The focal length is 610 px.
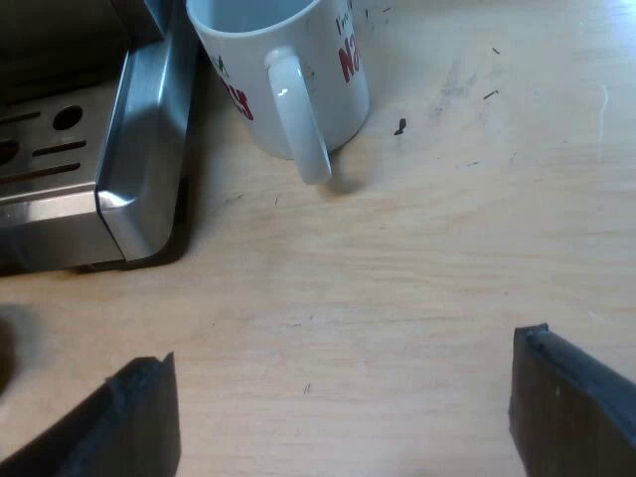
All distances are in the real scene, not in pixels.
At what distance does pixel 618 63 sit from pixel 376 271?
0.19 metres

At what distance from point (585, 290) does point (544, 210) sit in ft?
0.16

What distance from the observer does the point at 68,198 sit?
12.49 inches

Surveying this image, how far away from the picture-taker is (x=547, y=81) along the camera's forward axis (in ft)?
1.18

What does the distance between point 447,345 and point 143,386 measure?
0.701 feet

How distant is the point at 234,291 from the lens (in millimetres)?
333

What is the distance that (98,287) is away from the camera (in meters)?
0.36

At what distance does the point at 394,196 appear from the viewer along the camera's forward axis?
0.34 m

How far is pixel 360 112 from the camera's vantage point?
1.198 feet

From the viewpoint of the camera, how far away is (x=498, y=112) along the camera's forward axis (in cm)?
35.5

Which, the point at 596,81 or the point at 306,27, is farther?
the point at 596,81

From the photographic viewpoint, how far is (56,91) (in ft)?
1.22

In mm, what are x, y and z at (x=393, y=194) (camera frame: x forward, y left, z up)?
(342, -37, 31)

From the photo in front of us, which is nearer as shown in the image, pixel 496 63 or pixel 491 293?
pixel 491 293

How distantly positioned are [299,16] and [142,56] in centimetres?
12.8

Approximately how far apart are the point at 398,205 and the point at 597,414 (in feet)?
0.85

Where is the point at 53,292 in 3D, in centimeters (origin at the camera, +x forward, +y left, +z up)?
(36.2, 16.2, -2.6)

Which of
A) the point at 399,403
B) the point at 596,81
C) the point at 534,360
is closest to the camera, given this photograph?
the point at 534,360

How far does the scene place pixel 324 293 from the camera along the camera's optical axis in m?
0.32

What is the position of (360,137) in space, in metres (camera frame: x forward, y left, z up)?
(0.371, -0.020, 0.069)

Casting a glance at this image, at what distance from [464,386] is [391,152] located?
14.7cm

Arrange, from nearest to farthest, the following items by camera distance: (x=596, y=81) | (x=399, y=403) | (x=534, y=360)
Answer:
(x=534, y=360) < (x=399, y=403) < (x=596, y=81)
